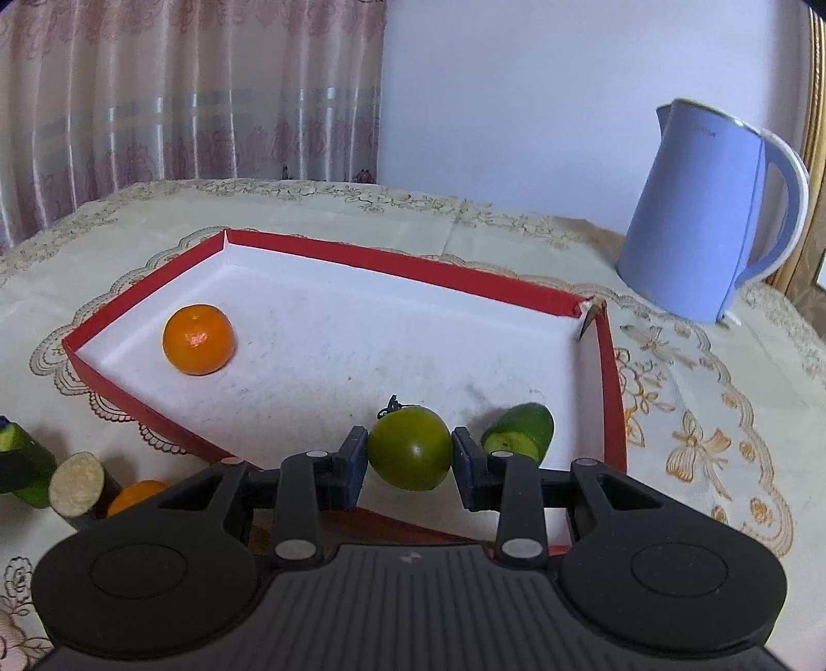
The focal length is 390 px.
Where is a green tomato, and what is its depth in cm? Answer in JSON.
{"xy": [411, 444], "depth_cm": 12.5}
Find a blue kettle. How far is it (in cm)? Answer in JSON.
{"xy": [708, 217], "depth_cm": 29.0}
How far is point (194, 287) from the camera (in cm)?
29.1
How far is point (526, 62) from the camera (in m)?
0.805
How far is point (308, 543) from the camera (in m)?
0.058
